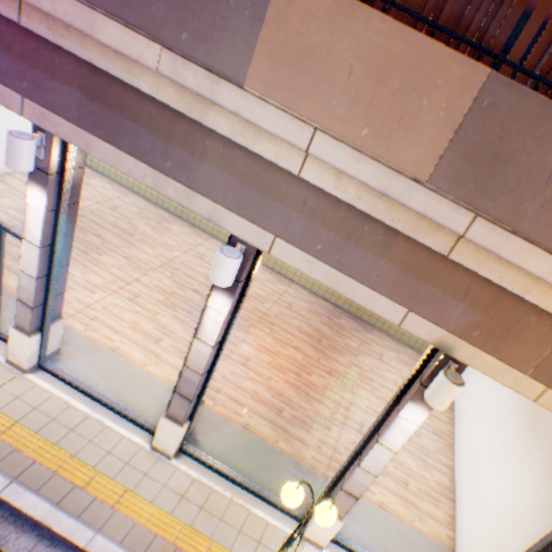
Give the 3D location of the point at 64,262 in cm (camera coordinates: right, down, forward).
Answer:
(-329, -20, 706)

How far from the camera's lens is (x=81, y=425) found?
7.15 m

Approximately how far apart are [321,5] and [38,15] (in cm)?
317

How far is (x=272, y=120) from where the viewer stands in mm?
4298

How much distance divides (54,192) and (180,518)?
503 centimetres

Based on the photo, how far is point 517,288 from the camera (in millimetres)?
4033

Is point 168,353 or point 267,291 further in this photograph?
point 267,291

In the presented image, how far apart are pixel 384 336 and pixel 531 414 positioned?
5.75 metres

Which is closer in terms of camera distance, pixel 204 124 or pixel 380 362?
pixel 204 124

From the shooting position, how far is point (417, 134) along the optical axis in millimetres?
3824

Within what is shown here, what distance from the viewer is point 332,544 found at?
6.79 metres

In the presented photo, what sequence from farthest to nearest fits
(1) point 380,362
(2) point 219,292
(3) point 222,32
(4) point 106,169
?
(4) point 106,169 → (1) point 380,362 → (2) point 219,292 → (3) point 222,32

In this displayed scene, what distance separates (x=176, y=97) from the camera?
4.69 metres

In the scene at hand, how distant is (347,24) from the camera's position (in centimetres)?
374

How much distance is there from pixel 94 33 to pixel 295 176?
2.50 meters

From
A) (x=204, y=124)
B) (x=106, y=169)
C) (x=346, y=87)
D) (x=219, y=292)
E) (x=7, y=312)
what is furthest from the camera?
(x=106, y=169)

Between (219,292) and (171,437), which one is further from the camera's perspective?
(171,437)

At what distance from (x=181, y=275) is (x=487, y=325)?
8770mm

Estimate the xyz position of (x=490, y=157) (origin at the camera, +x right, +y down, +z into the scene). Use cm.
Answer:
(194, -106, 366)

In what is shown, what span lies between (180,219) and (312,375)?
7.13 m

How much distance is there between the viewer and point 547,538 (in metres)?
5.37

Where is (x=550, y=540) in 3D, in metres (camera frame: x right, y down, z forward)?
(3.77, 3.65, 5.30)

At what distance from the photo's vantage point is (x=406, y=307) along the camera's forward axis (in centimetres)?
467
